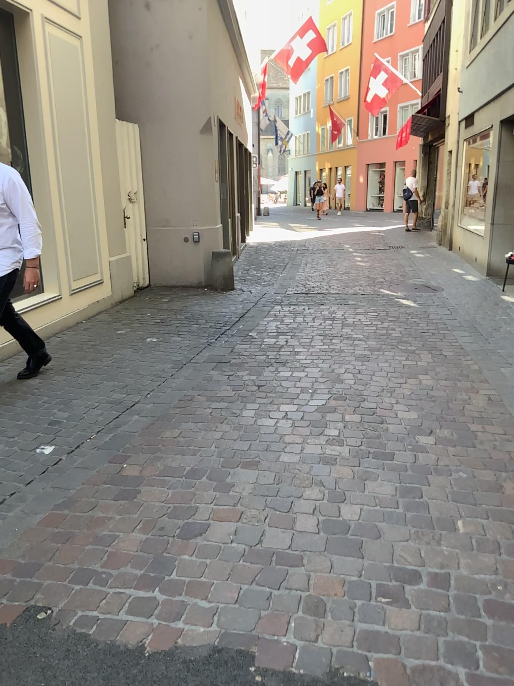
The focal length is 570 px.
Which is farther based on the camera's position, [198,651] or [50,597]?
[50,597]

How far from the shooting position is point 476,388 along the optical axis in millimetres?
3898

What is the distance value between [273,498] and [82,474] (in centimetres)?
96

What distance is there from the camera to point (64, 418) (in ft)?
11.5

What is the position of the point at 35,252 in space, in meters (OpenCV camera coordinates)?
(-1.43, -0.57, 3.65)

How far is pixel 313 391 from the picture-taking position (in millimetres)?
3875

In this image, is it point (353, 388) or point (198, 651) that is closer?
point (198, 651)

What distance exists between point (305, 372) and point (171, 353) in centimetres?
121

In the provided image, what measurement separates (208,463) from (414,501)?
3.30 feet

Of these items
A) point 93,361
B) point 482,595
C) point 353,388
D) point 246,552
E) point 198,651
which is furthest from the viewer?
point 93,361

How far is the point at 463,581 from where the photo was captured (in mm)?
1979

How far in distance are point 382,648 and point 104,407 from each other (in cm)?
246

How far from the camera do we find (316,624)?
1.78 meters

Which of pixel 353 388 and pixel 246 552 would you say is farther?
pixel 353 388

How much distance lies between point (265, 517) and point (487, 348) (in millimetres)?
3251

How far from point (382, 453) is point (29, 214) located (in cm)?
260

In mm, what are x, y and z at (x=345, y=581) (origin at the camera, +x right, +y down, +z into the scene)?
(302, 831, 1977)

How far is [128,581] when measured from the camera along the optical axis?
6.54ft

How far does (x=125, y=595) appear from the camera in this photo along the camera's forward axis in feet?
6.33

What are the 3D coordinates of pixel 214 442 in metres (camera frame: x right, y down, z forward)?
(-0.24, 0.55, 3.12)

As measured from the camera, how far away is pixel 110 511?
2.44 m

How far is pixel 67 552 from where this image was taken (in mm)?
2176

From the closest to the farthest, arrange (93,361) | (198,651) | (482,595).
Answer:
(198,651)
(482,595)
(93,361)
